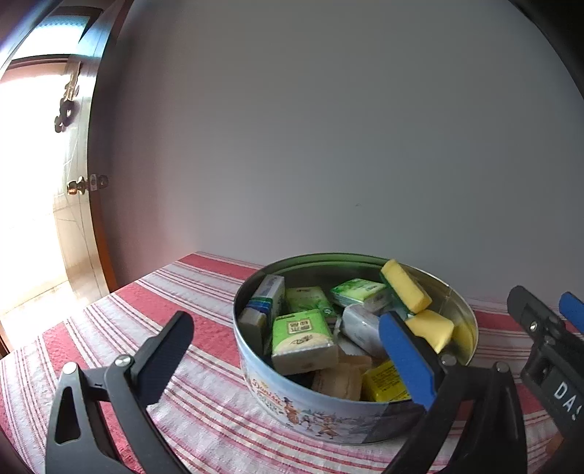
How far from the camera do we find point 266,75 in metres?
0.335

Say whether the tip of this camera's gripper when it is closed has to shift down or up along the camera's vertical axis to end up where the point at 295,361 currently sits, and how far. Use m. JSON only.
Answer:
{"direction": "down", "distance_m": 0.049}

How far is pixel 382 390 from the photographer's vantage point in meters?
0.141

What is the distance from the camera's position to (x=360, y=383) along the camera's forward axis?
0.150m

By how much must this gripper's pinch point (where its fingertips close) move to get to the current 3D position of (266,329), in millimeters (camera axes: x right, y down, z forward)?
(-18, 44, 80)

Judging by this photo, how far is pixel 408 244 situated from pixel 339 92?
0.285 m

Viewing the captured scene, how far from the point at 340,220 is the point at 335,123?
16.8cm

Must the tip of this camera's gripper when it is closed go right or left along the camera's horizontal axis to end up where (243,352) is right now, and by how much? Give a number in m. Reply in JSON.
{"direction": "left", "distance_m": 0.033}

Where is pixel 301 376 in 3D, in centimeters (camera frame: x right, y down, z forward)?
(1.3, 10.5, 16.4)

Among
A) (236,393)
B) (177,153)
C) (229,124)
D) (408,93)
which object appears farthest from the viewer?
(177,153)

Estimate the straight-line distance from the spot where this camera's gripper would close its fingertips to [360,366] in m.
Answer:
0.094

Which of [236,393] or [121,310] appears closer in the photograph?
[236,393]

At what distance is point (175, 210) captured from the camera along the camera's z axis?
0.527 meters

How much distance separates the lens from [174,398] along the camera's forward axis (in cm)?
15.8

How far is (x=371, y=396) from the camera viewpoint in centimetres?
14.5

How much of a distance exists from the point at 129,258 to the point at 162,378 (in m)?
0.844

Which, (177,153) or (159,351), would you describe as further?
(177,153)

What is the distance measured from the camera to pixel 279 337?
17.5 centimetres

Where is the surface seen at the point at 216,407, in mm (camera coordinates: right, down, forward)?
(-62, 142, 157)

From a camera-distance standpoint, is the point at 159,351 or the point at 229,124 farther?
the point at 229,124

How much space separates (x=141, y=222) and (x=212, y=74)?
1.601ft

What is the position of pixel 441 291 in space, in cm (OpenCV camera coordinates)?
(20.8, 5.7, 24.3)

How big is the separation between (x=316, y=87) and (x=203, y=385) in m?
0.456

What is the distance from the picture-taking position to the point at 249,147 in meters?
0.400

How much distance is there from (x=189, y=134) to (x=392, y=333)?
54.0 centimetres

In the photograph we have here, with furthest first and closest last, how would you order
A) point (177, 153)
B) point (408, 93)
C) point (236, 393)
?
point (177, 153) → point (408, 93) → point (236, 393)

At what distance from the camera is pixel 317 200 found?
1.260ft
